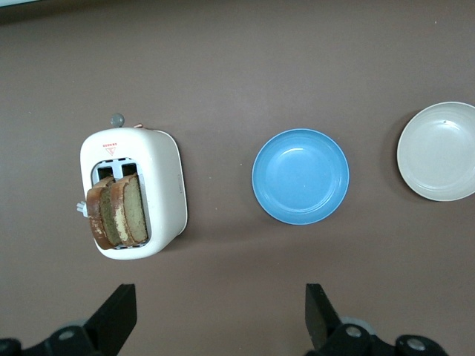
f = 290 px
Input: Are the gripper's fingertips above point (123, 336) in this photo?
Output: yep
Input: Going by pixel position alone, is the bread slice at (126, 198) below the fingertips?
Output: nope
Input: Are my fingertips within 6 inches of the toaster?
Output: nope
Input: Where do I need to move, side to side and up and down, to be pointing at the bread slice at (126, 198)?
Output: 6.2 inches left, 0.5 inches up
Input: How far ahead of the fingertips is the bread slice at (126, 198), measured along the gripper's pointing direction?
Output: approx. 10.3 inches
